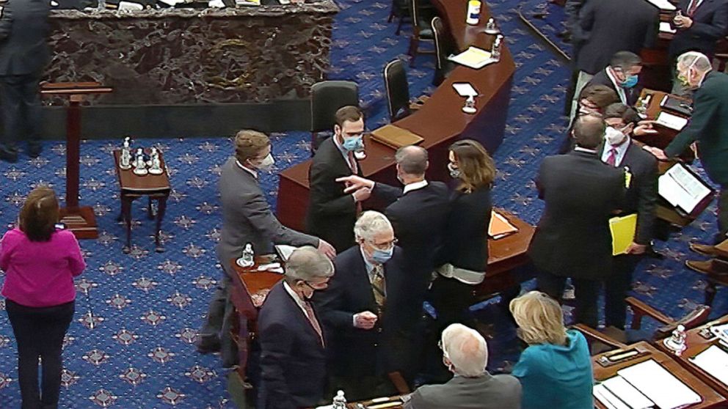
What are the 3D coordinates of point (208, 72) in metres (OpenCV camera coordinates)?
(-1.30, -1.10, 9.95)

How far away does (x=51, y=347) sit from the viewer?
20.5 ft

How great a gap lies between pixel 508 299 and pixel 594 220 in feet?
4.33

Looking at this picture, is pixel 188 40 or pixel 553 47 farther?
pixel 553 47

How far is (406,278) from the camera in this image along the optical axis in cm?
631

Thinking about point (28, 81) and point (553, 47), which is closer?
point (28, 81)

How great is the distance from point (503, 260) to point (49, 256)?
2.68 meters

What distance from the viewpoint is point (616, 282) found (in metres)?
7.18

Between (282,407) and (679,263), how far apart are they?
4.18 m

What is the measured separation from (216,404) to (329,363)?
1.07m

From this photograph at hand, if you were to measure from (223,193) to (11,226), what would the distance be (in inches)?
101

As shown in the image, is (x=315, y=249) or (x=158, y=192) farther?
(x=158, y=192)

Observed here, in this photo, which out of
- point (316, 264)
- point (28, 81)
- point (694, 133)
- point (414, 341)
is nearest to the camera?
point (316, 264)

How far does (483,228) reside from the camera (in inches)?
258

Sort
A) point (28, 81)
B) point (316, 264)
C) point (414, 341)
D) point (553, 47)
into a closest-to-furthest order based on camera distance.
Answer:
point (316, 264) → point (414, 341) → point (28, 81) → point (553, 47)

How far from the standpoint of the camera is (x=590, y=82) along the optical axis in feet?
27.4

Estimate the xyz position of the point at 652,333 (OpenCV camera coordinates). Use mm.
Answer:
(1690, 758, 6992)

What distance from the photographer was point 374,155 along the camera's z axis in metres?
8.36

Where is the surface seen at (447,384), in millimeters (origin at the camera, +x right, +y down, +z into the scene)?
(343, 743, 4926)

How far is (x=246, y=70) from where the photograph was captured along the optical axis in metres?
10.0

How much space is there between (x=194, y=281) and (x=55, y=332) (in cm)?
196

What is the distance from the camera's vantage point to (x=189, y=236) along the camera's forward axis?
8.68 m

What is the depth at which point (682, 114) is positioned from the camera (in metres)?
8.77
